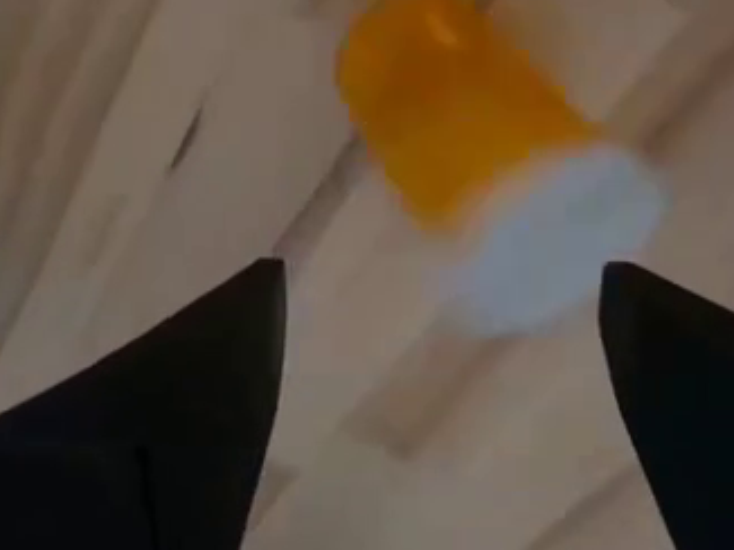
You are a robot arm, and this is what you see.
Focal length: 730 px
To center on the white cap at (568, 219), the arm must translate right.
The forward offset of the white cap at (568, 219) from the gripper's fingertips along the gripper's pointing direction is 2.9 centimetres.
